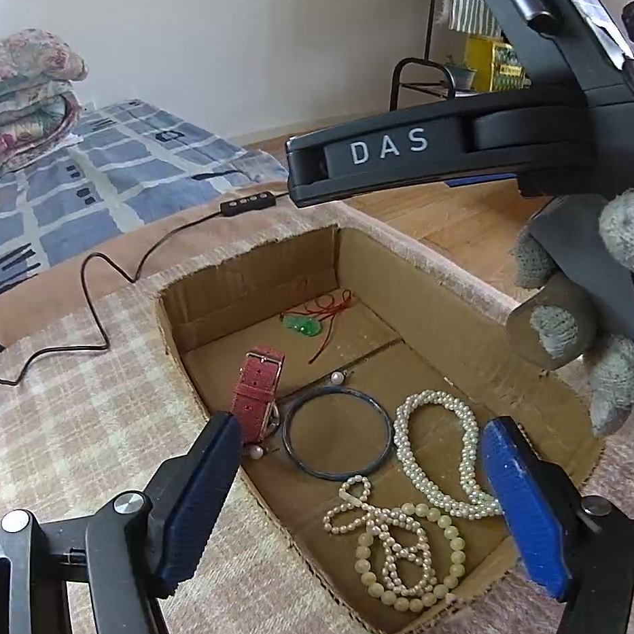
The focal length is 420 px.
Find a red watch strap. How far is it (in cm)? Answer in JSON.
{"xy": [257, 388], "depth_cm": 21.6}
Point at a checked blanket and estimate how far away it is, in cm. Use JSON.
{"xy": [18, 441], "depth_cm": 22.3}
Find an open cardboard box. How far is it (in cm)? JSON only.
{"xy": [446, 319], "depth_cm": 29.0}
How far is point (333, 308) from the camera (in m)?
0.345
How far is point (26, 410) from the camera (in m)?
0.244
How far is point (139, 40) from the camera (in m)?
1.082
